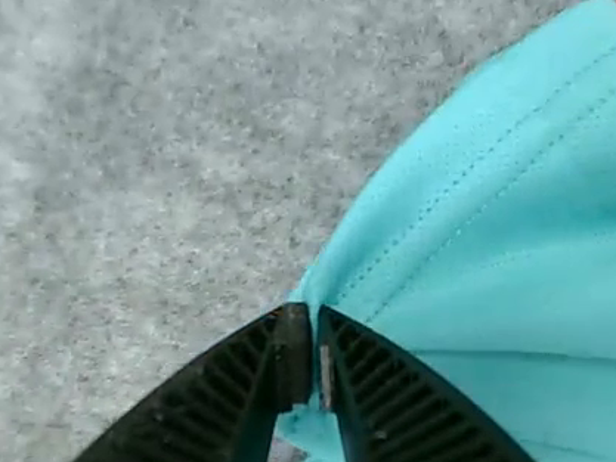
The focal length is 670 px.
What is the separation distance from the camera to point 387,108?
13.8 centimetres

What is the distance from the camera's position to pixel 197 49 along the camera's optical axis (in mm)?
134

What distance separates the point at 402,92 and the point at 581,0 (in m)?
0.04

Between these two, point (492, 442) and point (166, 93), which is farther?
point (166, 93)

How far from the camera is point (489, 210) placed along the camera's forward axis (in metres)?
0.13

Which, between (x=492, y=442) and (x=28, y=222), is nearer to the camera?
(x=492, y=442)

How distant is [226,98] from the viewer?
0.449 feet

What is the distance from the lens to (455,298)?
0.430 ft

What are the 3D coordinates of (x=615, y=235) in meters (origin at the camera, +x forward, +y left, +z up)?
(0.131, -0.061, -0.001)

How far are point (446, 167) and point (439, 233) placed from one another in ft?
0.04

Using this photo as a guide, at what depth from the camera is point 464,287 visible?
0.429 feet

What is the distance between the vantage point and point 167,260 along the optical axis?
5.70 inches

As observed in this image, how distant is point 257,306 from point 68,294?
4.0 centimetres

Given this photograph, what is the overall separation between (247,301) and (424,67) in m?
0.06

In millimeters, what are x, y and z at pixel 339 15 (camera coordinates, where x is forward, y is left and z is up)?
(134, -6, 43)

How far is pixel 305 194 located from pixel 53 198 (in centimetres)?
5.1

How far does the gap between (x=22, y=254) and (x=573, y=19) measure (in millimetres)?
122

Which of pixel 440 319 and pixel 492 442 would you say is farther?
pixel 440 319

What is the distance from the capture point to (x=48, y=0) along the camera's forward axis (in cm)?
13.1

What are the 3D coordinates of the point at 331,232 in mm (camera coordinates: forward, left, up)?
(144, -5, 0)

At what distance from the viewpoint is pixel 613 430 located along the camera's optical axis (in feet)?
0.45
